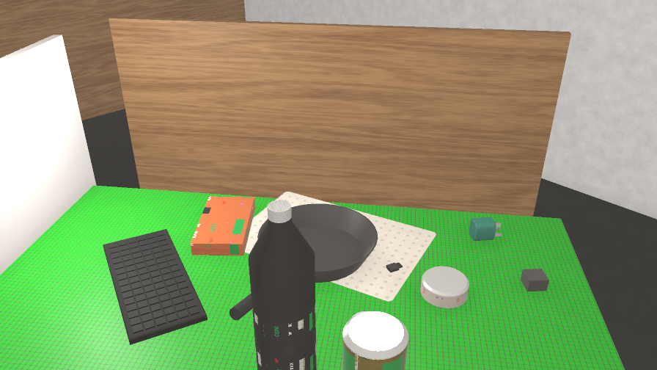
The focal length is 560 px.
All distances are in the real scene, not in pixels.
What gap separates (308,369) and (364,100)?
82.5 centimetres

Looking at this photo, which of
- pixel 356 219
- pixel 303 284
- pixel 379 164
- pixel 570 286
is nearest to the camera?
pixel 303 284

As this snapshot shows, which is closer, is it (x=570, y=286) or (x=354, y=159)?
(x=570, y=286)

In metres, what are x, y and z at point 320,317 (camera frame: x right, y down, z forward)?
(-0.015, 0.231, 0.975)

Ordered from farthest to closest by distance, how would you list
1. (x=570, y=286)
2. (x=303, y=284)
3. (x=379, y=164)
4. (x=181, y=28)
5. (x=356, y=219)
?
(x=379, y=164) → (x=181, y=28) → (x=356, y=219) → (x=570, y=286) → (x=303, y=284)

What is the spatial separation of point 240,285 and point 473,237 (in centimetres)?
49.1

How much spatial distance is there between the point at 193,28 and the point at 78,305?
0.76 meters

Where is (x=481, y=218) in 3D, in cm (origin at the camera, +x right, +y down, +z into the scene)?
(32.1, 7.0, 117.5)

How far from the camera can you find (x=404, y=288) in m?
1.04

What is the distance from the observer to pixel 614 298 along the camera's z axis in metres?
2.41

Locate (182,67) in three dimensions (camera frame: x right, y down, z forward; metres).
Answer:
(-0.388, -0.312, 1.482)

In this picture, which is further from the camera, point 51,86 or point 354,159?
point 354,159

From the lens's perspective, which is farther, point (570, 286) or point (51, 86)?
point (51, 86)

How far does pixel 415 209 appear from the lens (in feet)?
4.23

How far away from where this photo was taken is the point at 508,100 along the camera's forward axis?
4.615 feet

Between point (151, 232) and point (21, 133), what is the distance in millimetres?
321

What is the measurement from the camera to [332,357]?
0.90m

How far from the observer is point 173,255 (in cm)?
110.6

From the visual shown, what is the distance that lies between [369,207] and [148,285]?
20.57 inches

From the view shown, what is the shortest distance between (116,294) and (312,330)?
44.0cm

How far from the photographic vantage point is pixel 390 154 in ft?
4.99

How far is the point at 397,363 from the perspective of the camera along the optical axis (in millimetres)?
438

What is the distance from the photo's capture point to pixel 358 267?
108.5cm
